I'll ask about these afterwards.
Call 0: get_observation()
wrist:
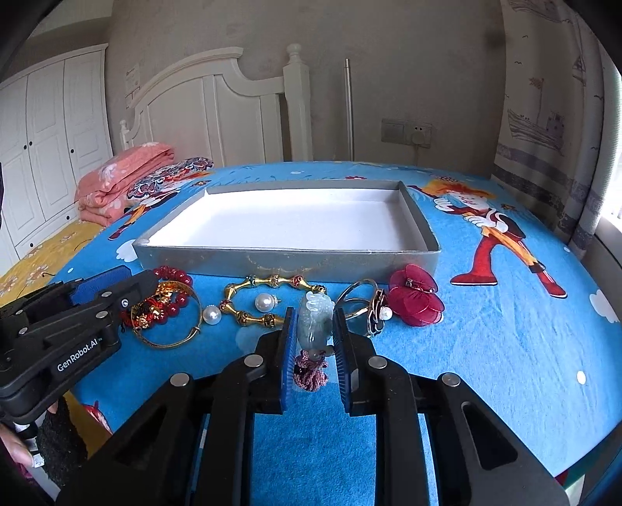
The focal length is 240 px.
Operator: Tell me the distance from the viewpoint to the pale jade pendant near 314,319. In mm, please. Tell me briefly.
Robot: It's about 113 mm away.
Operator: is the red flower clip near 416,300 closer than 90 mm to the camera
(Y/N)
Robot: N
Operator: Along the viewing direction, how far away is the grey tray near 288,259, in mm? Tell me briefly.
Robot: Estimated at 183 mm.
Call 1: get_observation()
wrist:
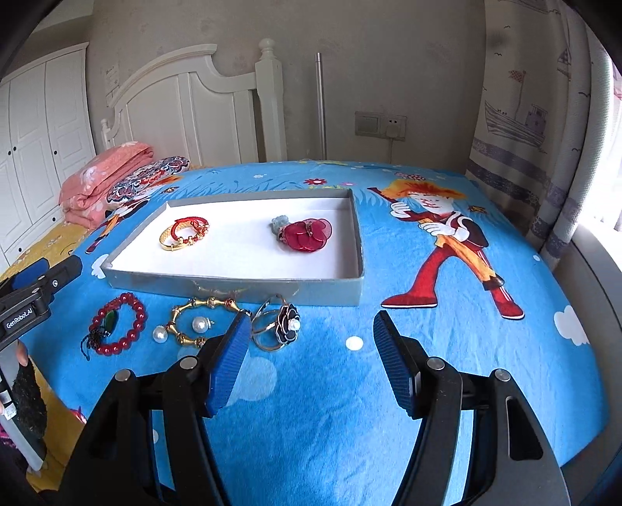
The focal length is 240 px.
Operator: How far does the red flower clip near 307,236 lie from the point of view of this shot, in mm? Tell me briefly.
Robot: Its depth is about 242 mm.
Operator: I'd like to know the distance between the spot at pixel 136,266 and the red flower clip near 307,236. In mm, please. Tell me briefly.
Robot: Roughly 229 mm in a straight line.
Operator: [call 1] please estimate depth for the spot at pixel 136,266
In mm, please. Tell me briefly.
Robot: The depth is 253 mm.
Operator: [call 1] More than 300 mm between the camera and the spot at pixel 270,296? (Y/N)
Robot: N
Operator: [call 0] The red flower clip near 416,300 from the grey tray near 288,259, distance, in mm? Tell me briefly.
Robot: It's about 98 mm.
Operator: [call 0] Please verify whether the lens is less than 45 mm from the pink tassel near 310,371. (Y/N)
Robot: N
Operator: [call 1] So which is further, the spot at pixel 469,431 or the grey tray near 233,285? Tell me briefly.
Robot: The grey tray near 233,285 sits farther back.
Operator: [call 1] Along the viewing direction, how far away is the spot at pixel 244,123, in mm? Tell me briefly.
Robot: Depth: 825 mm.
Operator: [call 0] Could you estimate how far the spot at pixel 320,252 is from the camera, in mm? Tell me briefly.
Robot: I'd say 175 mm.
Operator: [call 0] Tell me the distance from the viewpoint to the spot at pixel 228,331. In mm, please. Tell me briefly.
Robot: 157 mm or so.
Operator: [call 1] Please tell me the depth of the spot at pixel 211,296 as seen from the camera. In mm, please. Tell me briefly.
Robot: I'd say 200 mm.
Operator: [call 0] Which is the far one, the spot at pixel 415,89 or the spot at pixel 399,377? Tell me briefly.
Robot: I'd go with the spot at pixel 415,89.
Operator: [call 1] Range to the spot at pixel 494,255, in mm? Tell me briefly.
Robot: The camera is 237 mm from the spot at pixel 494,255.
